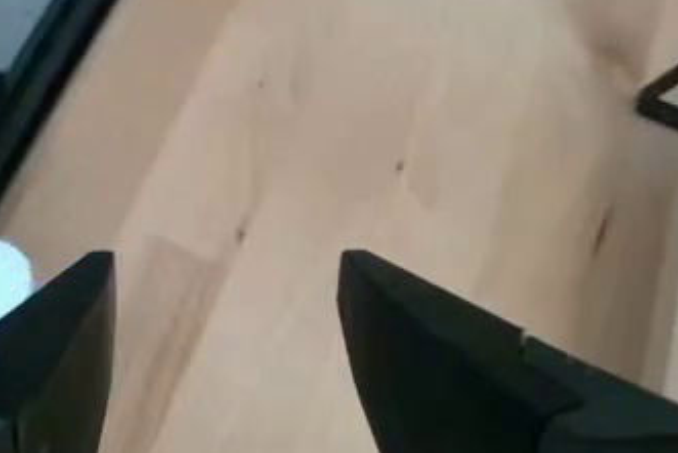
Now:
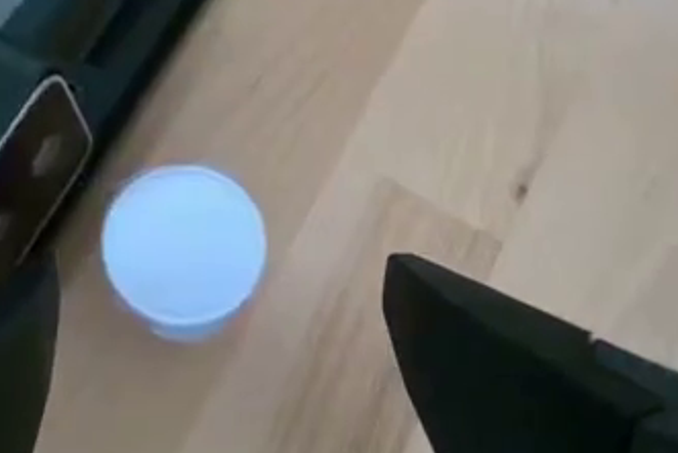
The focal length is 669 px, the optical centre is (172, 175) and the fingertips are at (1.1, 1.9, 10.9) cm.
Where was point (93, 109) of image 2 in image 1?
out of view
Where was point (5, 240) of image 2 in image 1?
out of view
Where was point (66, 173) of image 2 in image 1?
out of view
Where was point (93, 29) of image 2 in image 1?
out of view
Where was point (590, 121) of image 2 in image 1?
[285, 186]
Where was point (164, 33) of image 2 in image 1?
[11, 155]
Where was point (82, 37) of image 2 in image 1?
out of view
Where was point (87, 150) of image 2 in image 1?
out of view
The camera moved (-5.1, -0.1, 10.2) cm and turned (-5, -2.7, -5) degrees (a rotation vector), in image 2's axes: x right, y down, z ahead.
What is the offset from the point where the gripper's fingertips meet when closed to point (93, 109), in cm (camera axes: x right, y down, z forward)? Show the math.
In image 1: out of view, so can't triangulate
Estimated depth ~ 17.3 cm
Right of the camera = (x - centre x) * depth / focal length = (93 - 172) * 17.3 / 669 = -2.0 cm
Down from the camera = (y - centre y) * depth / focal length = (109 - 175) * 17.3 / 669 = -1.7 cm
From the fingertips = (right, down, depth) - fingertips = (-2.0, -1.7, 17.3) - (1.1, 1.9, 10.9) = (-3.1, -3.6, 6.4) cm
Between the fingers? no
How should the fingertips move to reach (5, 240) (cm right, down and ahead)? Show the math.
In image 1: out of view, so can't triangulate
Estimated depth ~ 14.0 cm
Right of the camera = (x - centre x) * depth / focal length = (5 - 172) * 14.0 / 669 = -3.5 cm
Down from the camera = (y - centre y) * depth / focal length = (240 - 175) * 14.0 / 669 = 1.4 cm
From the fingertips = (right, down, depth) - fingertips = (-3.5, 1.4, 14.0) - (1.1, 1.9, 10.9) = (-4.6, -0.5, 3.1) cm
Between the fingers? no
